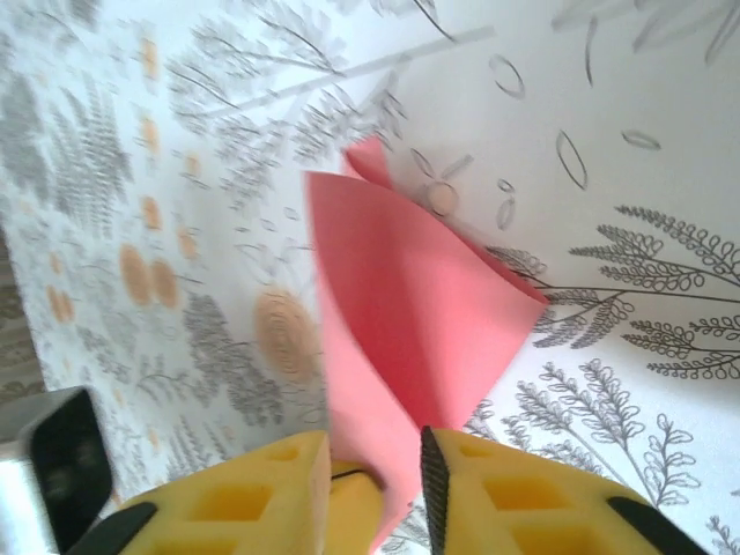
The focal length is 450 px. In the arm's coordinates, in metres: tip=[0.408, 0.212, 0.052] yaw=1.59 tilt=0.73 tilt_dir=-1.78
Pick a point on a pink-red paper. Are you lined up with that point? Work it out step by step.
Pink-red paper: pixel (428, 318)
Spot straight below the gripper: (483, 369)
Offset right in the picture ~ -0.016 m
Offset up in the picture ~ 0.012 m
Picture right, in the arm's axes = (cos(yaw), sin(yaw)) = (cos(1.59), sin(1.59)) = (-0.019, 1.000)
Picture up, in the arm's axes = (-sin(yaw), cos(yaw)) = (-1.000, -0.019)
Move = offset right * picture right + offset up * picture up = -0.016 * (-0.019, 1.000) + 0.012 * (-1.000, -0.019) = (-0.012, -0.016) m
Target = tip + move = (0.408, 0.212) + (-0.012, -0.016) = (0.396, 0.196) m
Length of the move = sqrt((-0.012)**2 + (-0.016)**2) = 0.02000 m
Lined up (within 0.02 m)? 0.02000 >= 0.02, so no
